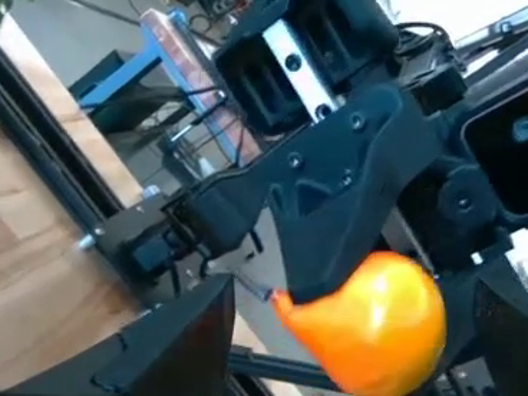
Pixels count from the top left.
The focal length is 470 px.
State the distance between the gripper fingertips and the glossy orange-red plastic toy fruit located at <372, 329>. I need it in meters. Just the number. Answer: 0.014
